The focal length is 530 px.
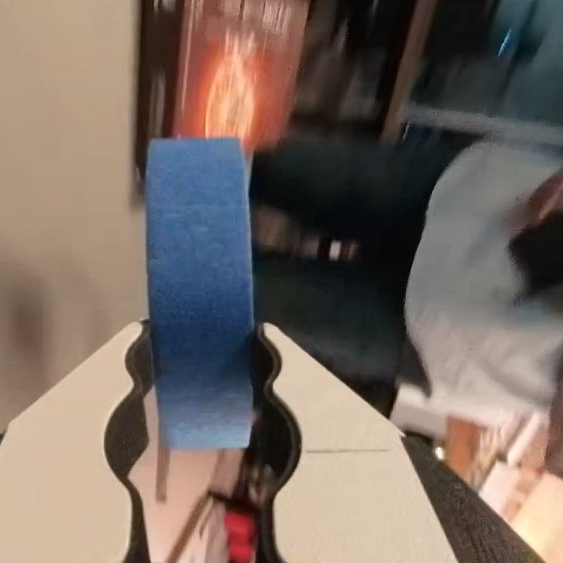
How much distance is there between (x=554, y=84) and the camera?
5749mm

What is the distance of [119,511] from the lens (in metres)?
0.072

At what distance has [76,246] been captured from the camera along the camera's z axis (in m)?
0.231

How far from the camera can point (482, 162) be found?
0.780 meters

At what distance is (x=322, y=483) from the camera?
82mm

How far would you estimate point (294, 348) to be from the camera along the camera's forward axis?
121 mm

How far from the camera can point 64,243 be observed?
222 mm
